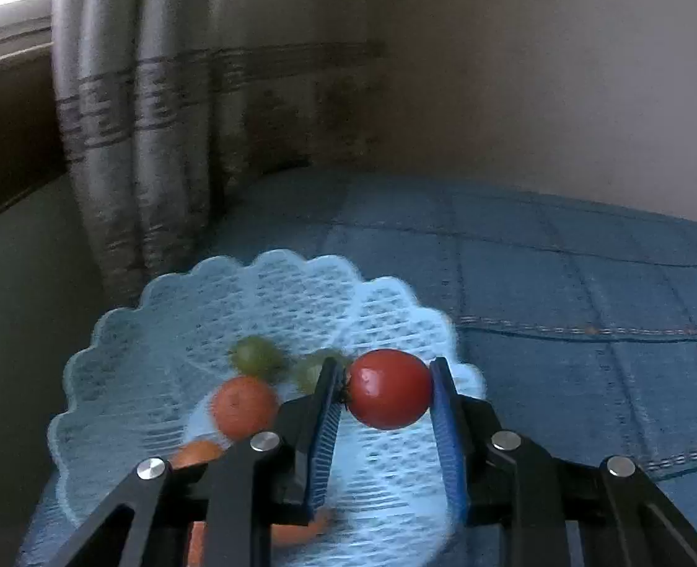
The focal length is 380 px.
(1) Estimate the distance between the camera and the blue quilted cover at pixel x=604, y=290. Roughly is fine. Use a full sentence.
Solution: The estimated depth of the blue quilted cover at pixel x=604, y=290 from the camera is 12 inches.
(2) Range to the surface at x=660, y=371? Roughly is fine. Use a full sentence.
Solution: The distance from the camera to the surface at x=660, y=371 is 9 inches.
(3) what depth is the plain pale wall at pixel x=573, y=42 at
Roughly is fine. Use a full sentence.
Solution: The plain pale wall at pixel x=573, y=42 appears at a camera distance of 32 inches.
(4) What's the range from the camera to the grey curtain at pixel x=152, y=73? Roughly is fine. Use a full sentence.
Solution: Relative to the camera, the grey curtain at pixel x=152, y=73 sits at a depth of 8 inches.
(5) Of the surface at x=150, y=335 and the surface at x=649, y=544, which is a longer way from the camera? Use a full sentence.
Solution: Between the surface at x=150, y=335 and the surface at x=649, y=544, the object deeper in the scene is the surface at x=150, y=335.
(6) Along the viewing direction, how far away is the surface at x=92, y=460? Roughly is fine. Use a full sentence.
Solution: The camera is separated from the surface at x=92, y=460 by 6 inches.
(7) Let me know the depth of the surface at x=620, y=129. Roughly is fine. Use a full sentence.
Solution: Relative to the camera, the surface at x=620, y=129 sits at a depth of 36 inches.
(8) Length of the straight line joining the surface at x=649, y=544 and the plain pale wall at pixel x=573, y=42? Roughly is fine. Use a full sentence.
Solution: Going straight from the surface at x=649, y=544 to the plain pale wall at pixel x=573, y=42 covers 49 inches.
